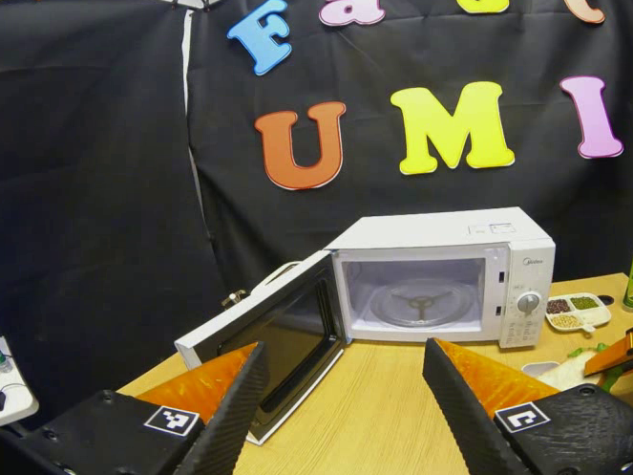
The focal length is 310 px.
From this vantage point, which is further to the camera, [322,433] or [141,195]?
[141,195]

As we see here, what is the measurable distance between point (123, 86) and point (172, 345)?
1.01 metres

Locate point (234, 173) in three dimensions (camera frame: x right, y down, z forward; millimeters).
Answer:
(-275, -234, 963)

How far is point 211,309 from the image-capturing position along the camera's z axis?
3.451ft

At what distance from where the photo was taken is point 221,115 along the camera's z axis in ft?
3.08

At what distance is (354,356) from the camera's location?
54.7 cm

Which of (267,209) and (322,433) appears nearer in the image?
(322,433)

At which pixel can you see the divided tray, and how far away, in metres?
(579, 311), 0.452 metres

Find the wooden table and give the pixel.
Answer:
(355,431)

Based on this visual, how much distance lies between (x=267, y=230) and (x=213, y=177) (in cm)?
28.1

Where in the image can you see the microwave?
[446, 273]

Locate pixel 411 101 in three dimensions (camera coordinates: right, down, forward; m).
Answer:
(0.262, -0.437, 0.758)

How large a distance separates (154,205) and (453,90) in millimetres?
999

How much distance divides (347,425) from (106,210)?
0.89 meters

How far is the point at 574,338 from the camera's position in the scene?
1.289ft

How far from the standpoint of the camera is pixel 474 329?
484 millimetres

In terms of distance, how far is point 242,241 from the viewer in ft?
3.36

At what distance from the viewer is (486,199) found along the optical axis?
0.75 metres

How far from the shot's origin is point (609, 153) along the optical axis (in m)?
0.54
